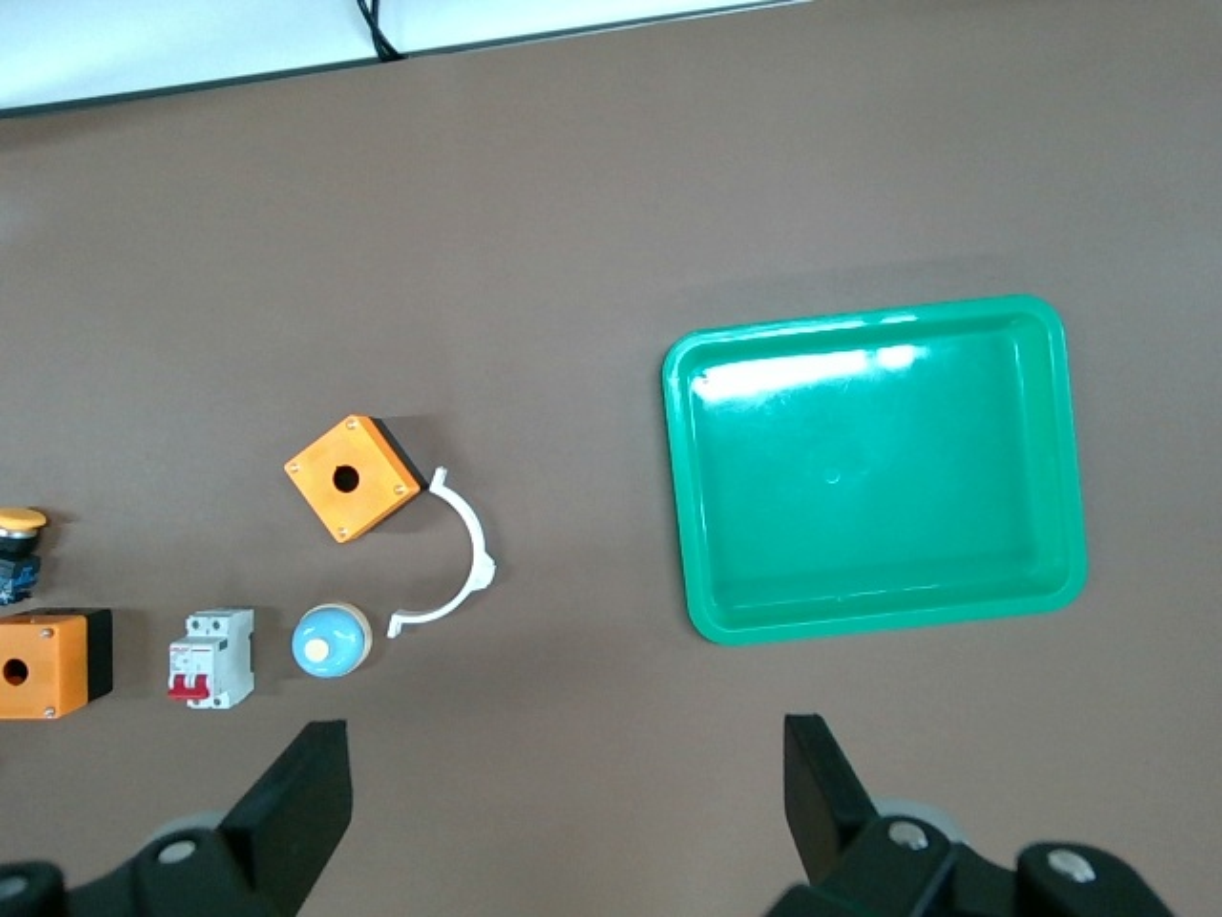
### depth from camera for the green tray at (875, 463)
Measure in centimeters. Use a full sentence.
The distance between the lens and the green tray at (875, 463) is 63.6 cm.

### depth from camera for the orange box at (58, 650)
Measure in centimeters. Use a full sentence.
The distance between the lens and the orange box at (58, 650) is 59.4 cm.

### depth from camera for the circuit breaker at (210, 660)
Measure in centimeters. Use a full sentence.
The distance between the lens and the circuit breaker at (210, 660) is 58.9 cm.

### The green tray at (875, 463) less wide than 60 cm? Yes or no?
Yes.

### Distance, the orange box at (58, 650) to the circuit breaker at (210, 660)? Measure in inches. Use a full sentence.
The 3D distance between the orange box at (58, 650) and the circuit breaker at (210, 660) comes to 5.0 in.

